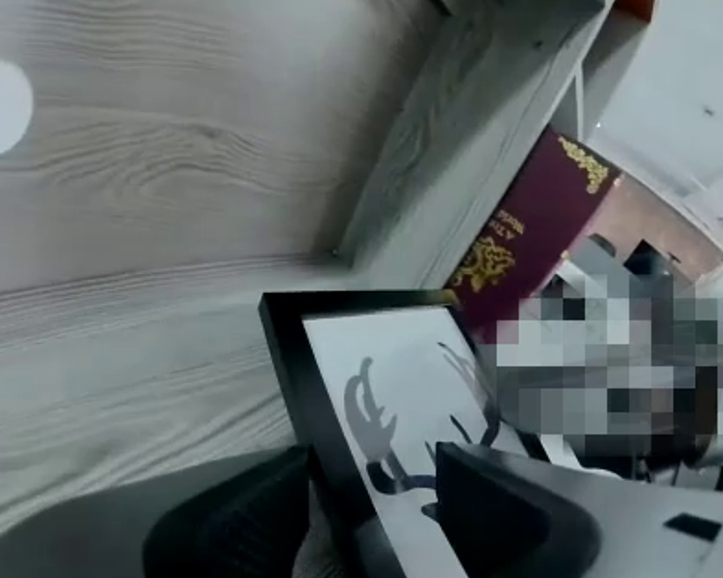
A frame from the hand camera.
Prompt: Which of pixel (x=227, y=238) and pixel (x=451, y=512) is the camera farther from? Return JSON.
Response: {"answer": "pixel (x=227, y=238)"}

Prompt: What distance is pixel (x=348, y=162) from the camera at (centimeters)? Return JSON.
Response: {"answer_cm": 26.4}

Prompt: How far back from the lens is pixel (x=387, y=194) (centimeters)? Return JSON.
Response: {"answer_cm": 27.8}

Prompt: Depth order question: does pixel (x=343, y=238) come after pixel (x=135, y=216) going away from the camera? Return JSON.
Response: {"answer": true}

